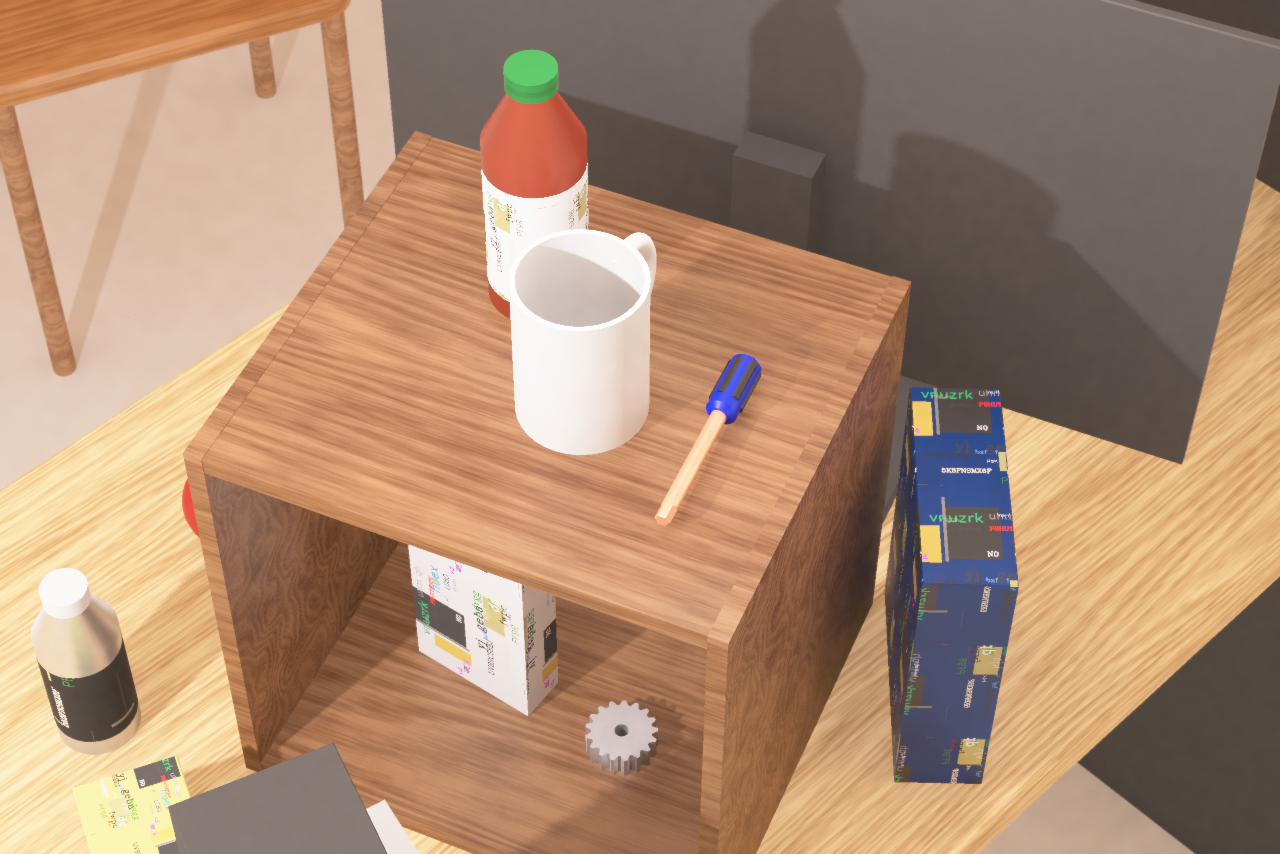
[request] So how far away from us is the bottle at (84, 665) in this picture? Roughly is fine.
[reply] 1.6 m.
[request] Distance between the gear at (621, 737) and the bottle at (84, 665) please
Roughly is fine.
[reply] 0.3 m.
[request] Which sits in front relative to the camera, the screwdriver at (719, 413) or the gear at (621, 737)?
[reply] The screwdriver.
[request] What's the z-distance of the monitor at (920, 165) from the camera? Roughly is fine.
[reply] 1.6 m.
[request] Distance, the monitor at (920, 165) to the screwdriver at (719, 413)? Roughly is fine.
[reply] 0.3 m.
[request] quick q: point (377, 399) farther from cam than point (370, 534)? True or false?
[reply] False.
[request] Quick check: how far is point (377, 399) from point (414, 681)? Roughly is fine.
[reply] 0.3 m.
